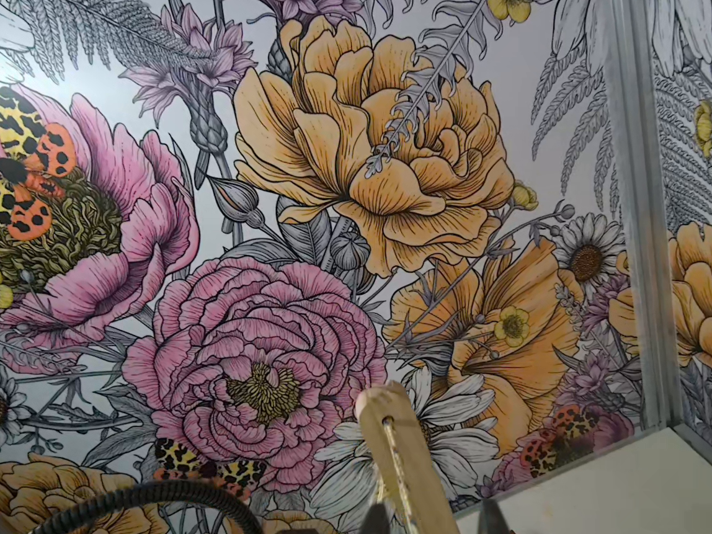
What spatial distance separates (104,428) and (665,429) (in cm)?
83.4

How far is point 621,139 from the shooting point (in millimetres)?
518

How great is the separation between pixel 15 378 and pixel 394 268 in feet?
1.59

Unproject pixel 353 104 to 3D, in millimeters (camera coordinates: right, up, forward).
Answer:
(2, 180, 512)

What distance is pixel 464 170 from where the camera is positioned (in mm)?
533

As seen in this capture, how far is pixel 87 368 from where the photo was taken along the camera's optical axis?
0.59 metres

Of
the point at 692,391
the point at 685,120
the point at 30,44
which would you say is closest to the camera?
the point at 685,120

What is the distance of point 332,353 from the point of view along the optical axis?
598 mm

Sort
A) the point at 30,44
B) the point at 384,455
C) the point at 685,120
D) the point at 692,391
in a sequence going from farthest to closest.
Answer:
the point at 692,391, the point at 30,44, the point at 685,120, the point at 384,455

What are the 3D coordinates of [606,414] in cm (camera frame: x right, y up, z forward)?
(43.3, -23.8, 64.5)

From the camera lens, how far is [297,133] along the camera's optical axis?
0.52m

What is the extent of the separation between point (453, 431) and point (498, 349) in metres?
0.15

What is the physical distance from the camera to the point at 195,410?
61.6cm

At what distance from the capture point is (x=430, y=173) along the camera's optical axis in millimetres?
533

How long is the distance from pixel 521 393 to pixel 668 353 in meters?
0.25

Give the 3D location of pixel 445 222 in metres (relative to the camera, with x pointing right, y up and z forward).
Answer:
(0.125, 0.055, 0.551)

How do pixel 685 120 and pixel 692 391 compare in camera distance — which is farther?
pixel 692 391

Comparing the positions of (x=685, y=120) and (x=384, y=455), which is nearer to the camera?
(x=384, y=455)

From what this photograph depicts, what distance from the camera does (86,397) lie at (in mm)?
606

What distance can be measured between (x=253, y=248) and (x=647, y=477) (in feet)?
2.10

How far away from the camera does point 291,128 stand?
0.52 metres

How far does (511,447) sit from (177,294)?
0.55m

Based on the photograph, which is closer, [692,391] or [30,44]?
[30,44]
